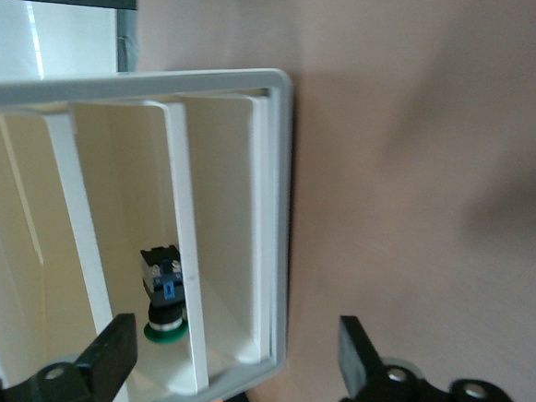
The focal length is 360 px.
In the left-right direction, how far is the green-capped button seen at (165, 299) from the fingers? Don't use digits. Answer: Left sixty-eight millimetres.
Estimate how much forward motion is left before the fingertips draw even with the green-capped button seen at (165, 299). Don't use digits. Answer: One hundred thirty-two millimetres.
